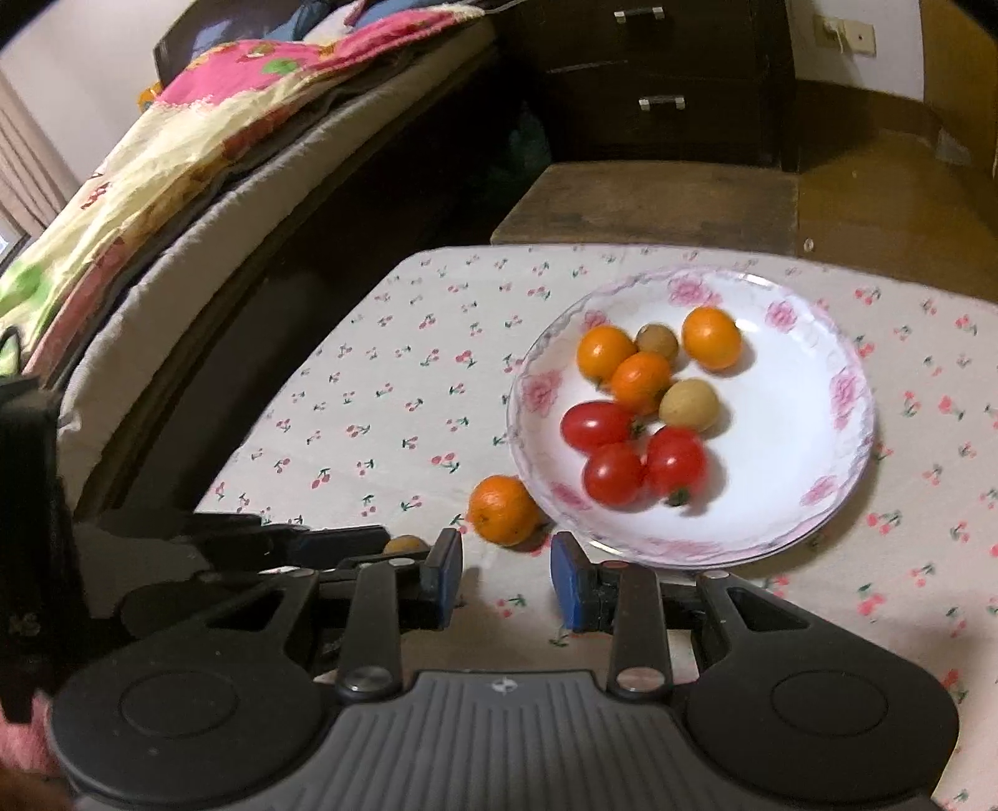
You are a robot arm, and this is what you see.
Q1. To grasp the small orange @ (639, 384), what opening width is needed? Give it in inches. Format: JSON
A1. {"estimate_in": 1.1}

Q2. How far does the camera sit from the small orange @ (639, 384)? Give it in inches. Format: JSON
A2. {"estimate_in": 8.7}

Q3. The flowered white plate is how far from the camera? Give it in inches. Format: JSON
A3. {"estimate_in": 7.8}

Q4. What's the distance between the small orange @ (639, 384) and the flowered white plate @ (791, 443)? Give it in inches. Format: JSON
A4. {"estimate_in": 3.3}

